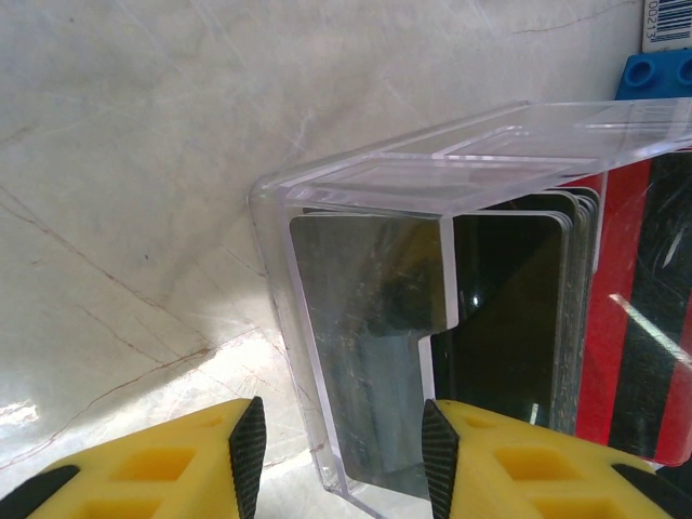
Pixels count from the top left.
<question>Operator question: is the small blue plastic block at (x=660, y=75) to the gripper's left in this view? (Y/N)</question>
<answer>N</answer>
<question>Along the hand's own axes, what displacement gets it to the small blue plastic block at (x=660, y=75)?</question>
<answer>0.108 metres right, 0.066 metres up and 0.088 metres forward</answer>
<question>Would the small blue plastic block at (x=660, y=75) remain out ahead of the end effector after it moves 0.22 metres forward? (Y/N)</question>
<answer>N</answer>
